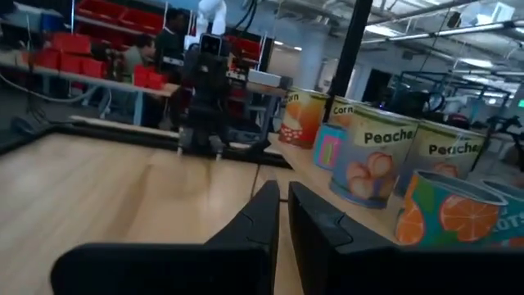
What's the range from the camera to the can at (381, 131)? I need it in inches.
10.3 in

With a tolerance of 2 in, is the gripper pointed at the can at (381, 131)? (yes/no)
no

